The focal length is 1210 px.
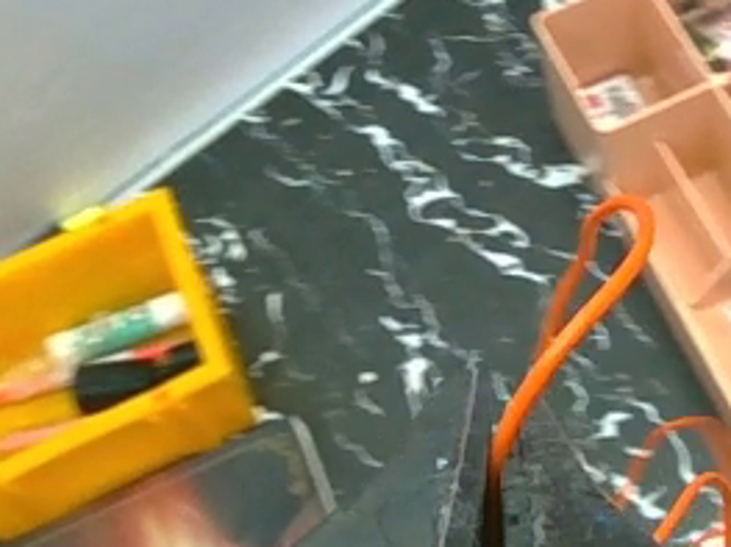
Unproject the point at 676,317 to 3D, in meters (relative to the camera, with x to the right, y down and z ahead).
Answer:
(0.157, 0.022, 0.591)

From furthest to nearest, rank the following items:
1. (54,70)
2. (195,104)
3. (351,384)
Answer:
(195,104)
(54,70)
(351,384)

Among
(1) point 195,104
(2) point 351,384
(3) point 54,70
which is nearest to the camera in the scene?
(2) point 351,384

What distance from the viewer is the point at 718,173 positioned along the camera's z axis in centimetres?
62.5

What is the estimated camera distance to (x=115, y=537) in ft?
2.041

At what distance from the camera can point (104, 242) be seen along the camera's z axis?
25.52 inches

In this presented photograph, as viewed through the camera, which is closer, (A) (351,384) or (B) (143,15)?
(A) (351,384)

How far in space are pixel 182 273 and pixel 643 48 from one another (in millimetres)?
280

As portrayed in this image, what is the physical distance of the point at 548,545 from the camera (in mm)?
90

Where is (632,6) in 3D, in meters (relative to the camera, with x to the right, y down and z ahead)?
(0.144, -0.143, 0.630)

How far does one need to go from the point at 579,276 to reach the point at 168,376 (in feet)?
0.735

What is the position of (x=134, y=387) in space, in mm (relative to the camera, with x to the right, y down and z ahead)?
(-118, 59, 649)

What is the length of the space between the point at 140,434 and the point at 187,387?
3.7 cm

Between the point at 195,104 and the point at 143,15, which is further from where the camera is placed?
the point at 195,104

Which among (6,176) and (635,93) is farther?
(6,176)

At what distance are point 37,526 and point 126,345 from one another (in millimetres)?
104

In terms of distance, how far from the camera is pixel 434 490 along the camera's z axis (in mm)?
102

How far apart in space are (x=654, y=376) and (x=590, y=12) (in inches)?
7.69

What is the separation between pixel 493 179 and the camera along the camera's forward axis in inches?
26.94

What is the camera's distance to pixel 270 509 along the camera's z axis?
2.016 feet

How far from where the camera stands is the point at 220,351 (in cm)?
58.9

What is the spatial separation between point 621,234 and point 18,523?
34.2 centimetres

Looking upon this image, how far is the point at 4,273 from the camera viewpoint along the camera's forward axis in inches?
25.44
